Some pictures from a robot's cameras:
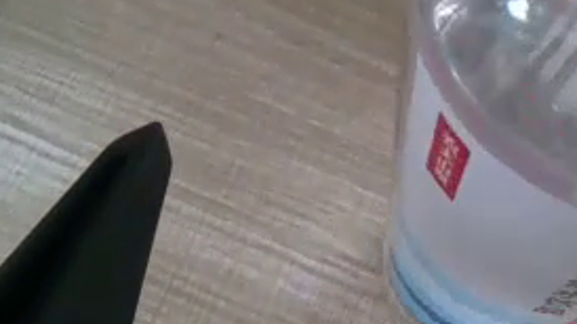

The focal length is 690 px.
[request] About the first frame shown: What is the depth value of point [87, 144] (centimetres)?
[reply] About 22.4 cm from the camera.
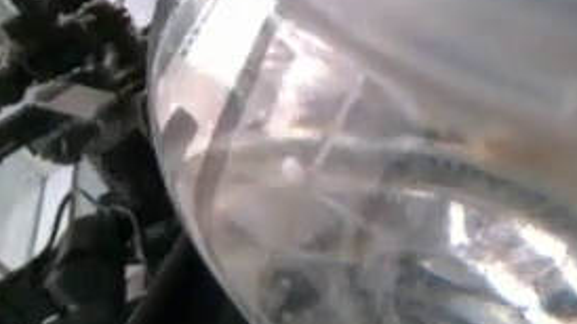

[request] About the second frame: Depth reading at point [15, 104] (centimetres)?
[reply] Looks like 120.6 cm.
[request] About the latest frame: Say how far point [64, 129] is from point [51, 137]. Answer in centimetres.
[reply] Around 3.1 cm, point to point.
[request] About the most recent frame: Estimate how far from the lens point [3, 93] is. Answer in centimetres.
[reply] Somewhere near 118.8 cm.
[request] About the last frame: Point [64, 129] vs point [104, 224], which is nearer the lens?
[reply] Point [104, 224] is nearer the lens.
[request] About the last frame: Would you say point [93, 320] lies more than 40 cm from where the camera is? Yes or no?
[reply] Yes.
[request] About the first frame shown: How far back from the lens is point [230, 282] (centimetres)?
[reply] It's roughly 21.0 cm from the lens.
